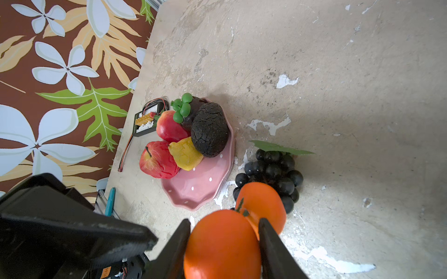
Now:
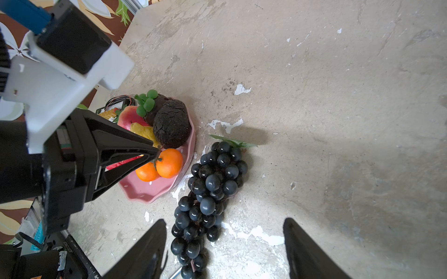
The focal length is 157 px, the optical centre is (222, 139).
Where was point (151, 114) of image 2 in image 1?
[188, 120]
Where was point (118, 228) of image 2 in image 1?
[167, 230]
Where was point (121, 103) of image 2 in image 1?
[156, 106]
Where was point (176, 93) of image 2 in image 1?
[208, 91]
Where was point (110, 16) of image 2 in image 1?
[135, 17]
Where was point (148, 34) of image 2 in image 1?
[173, 30]
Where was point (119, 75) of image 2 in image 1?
moved
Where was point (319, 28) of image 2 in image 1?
out of view
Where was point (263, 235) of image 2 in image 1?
[328, 259]
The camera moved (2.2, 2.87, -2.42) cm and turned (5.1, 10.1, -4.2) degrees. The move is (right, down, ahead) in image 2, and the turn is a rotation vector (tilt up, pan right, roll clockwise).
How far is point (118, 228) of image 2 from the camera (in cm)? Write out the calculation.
In image 1: (167, 230)
Lens distortion: small, but non-square pixels can throw off triangulation
Depth by eye ≈ 31.0 cm
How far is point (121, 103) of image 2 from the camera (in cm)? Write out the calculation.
In image 1: (156, 106)
Lens distortion: small
With the camera's turn undone = (156, 106) rotated by (-5.1, -10.1, 4.2) degrees = (124, 112)
Parallax in y = 112 - 103 = 9 px, too small to triangulate
Depth by eye ≈ 41.8 cm
